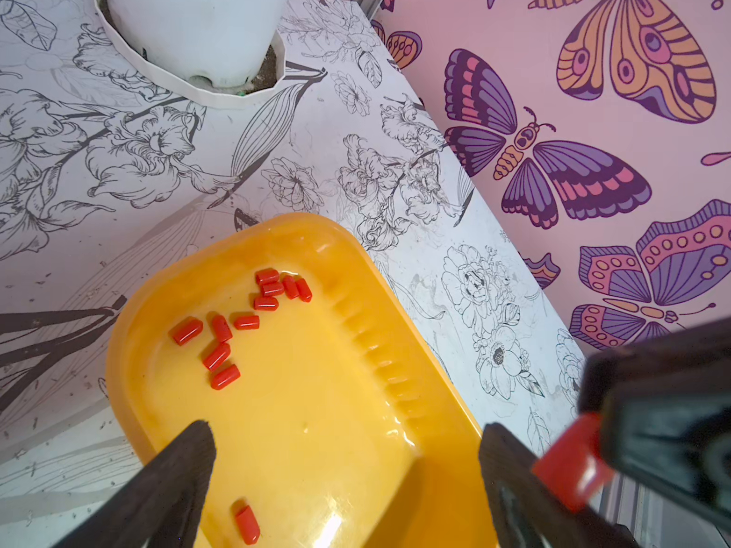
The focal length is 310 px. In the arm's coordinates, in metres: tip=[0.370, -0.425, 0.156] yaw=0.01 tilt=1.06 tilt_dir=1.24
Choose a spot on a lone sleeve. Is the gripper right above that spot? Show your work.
Lone sleeve: pixel (248, 523)
Where the gripper would land: (236, 444)
Error right in the picture: about 0.013 m
Error up in the picture: about -0.039 m
Picture right, in the arm's axes = (cos(yaw), sin(yaw)) = (cos(0.01), sin(0.01)) = (1.000, 0.010)
Picture up, in the arm's axes = (-sin(yaw), cos(yaw)) = (-0.010, 1.000)
Move = error right * picture right + error up * picture up = 0.013 * (1.000, 0.010) + (-0.039) * (-0.010, 1.000) = (0.013, -0.039) m
Goal = tip + move = (0.370, -0.425) + (0.013, -0.039) = (0.383, -0.464) m
Length of the move = sqrt(0.013^2 + (-0.039)^2) = 0.041 m
Lined up (within 0.02 m)? 0.041 >= 0.02, so no
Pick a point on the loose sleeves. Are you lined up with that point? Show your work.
Loose sleeves: pixel (246, 322)
Where the gripper would land: (236, 444)
Error right in the picture: about -0.007 m (measured in the arm's xy plane; from this camera angle, the point appears right of the landing spot)
Error up in the picture: about 0.072 m
Picture right, in the arm's axes = (cos(yaw), sin(yaw)) = (cos(0.01), sin(0.01)) = (1.000, 0.010)
Picture up, in the arm's axes = (-sin(yaw), cos(yaw)) = (-0.010, 1.000)
Move = error right * picture right + error up * picture up = -0.007 * (1.000, 0.010) + 0.072 * (-0.010, 1.000) = (-0.008, 0.072) m
Goal = tip + move = (0.370, -0.425) + (-0.008, 0.072) = (0.362, -0.353) m
Length of the move = sqrt((-0.008)^2 + 0.072^2) = 0.072 m
Lined up (within 0.02 m)? 0.072 >= 0.02, so no
